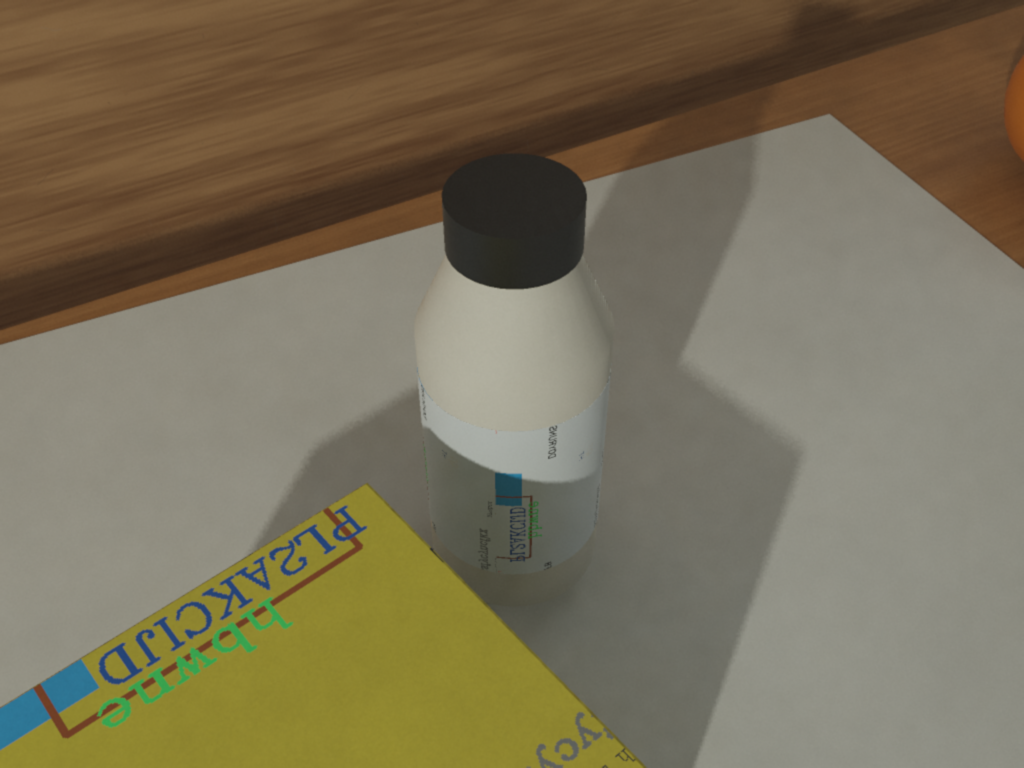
Input: camera to point (296, 762) distance pls
Tell me briefly.
Output: Roughly 18.6 centimeters.
Input: Is the distance from the camera to point (442, 636) greater than the distance to point (199, 126)? True or false?
Output: False
Input: What's the straight distance from point (296, 762) over to point (519, 624)? Tell me briefly.
Output: Just about 11.0 centimeters.
Input: How far does the camera sit from point (519, 624)? Answer in a sentence.
Output: It's about 28.9 centimeters away.
Input: Measure point (5, 5) to point (525, 500), straight line. Tell me briefly.
Output: 47.1 centimeters or so.
